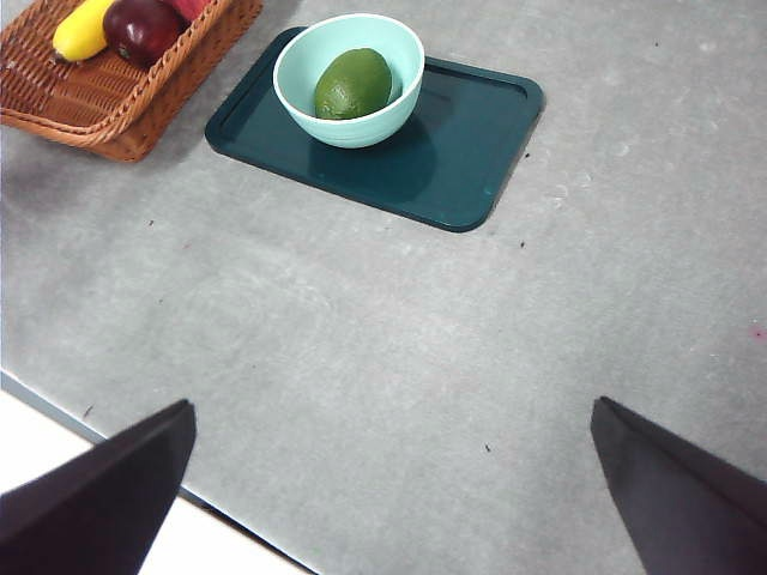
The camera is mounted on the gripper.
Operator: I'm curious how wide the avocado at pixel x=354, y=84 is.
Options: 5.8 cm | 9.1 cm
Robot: 5.8 cm
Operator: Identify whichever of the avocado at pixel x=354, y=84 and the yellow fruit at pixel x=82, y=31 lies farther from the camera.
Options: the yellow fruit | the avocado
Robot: the yellow fruit
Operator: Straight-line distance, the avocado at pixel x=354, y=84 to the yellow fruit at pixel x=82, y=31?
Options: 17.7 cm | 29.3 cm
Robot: 29.3 cm
